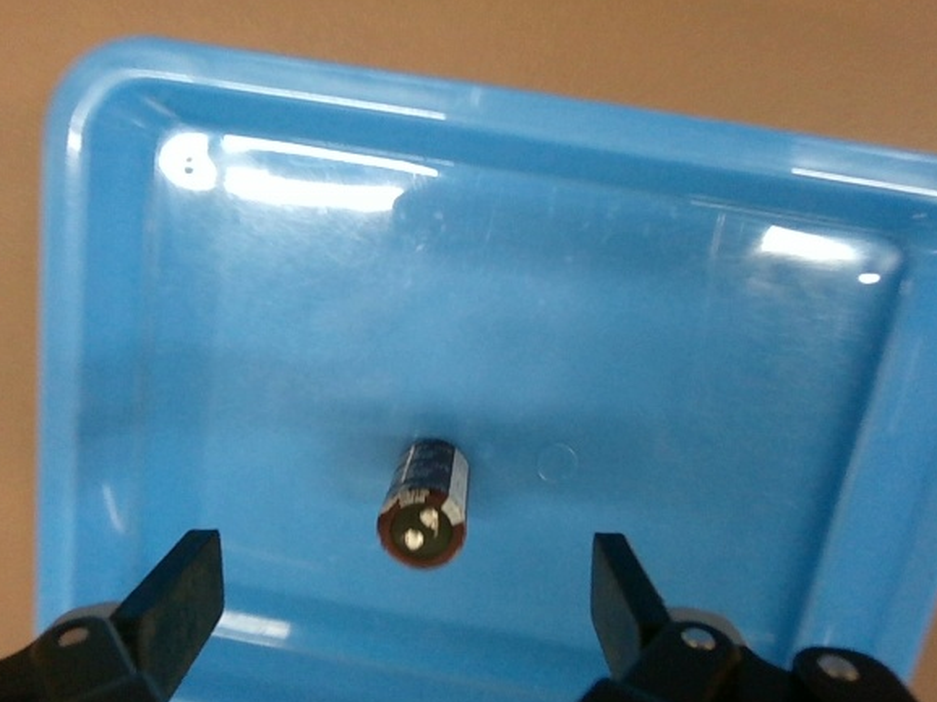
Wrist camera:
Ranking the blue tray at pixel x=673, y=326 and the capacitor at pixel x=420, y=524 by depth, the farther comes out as the blue tray.
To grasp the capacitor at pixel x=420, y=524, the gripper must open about 2.7 cm.
